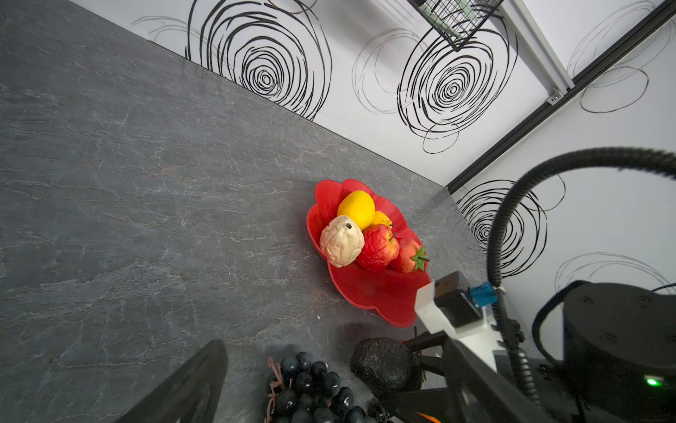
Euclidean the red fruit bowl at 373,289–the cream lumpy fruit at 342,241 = 0.13 m
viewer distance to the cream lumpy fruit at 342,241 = 0.32 m
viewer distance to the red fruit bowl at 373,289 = 0.40 m
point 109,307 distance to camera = 0.21 m
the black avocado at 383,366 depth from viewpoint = 0.25 m
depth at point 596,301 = 0.16 m
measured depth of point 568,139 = 0.69 m
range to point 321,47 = 0.54 m
